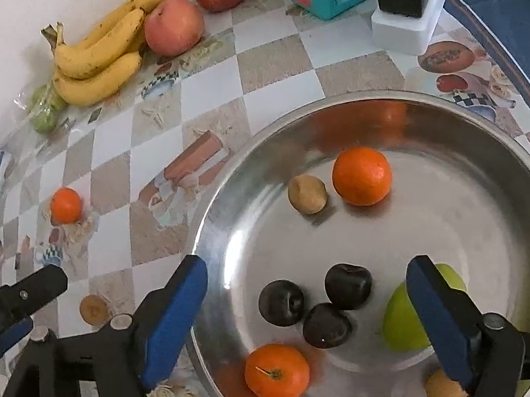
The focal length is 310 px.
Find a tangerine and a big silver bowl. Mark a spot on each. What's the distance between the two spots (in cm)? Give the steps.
Tangerine: pixel (360, 174), depth: about 17.7 cm
Big silver bowl: pixel (469, 201), depth: about 18.0 cm
Gap across the image: about 7.7 cm
Depth gap = 18.0 - 17.7 = 0.3 cm
Straight-line distance = sqrt(gap across the image^2 + depth gap^2) = sqrt(7.7^2 + 0.3^2) = 7.7 cm
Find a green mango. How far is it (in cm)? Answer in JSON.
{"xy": [402, 330], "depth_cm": 13.9}
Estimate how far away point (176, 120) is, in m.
0.28
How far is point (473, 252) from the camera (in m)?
0.17
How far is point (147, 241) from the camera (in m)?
0.23
